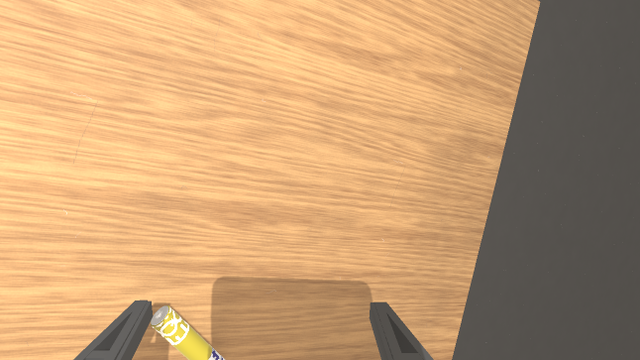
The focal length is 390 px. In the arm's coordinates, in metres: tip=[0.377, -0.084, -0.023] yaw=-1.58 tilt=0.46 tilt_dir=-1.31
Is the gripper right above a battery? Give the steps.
Battery: at (189, 343)
Going straight down, the gripper lands at: (226, 262)
Gap right in the picture ≈ -0.021 m
Gap up in the picture ≈ -0.029 m
Picture right, in the arm's axes = (cos(yaw), sin(yaw)) = (cos(-1.58), sin(-1.58)) = (-0.009, -1.000)
Picture up, in the arm's axes = (-sin(yaw), cos(yaw)) = (1.000, -0.009)
Move = gap right × picture right + gap up × picture up = -0.021 × (-0.009, -1.000) + (-0.029) × (1.000, -0.009) = (-0.029, 0.021) m
New position = tip + move = (0.377, -0.084) + (-0.029, 0.021) = (0.348, -0.063) m
Length of the move = √((-0.029)² + 0.021²) = 0.036 m
Lined up (within 0.02 m)? 0.036 ≥ 0.02, so no
